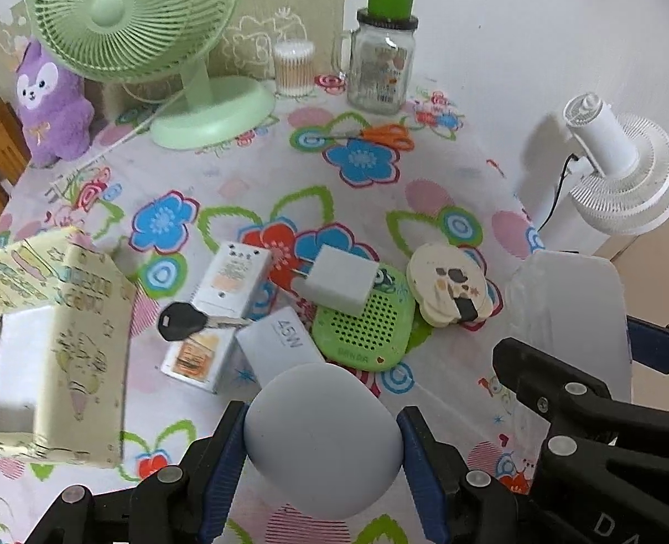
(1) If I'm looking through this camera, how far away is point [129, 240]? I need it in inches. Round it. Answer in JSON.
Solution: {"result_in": 12}
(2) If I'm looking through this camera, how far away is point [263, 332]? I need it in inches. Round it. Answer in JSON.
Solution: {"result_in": 9}
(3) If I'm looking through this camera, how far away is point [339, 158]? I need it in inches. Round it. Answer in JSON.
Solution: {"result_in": 14}
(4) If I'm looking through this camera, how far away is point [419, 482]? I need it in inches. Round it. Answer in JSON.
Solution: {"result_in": 3}
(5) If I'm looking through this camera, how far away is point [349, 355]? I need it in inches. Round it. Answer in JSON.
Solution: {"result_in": 9}
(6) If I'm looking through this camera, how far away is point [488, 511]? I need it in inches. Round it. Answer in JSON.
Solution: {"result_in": 2}
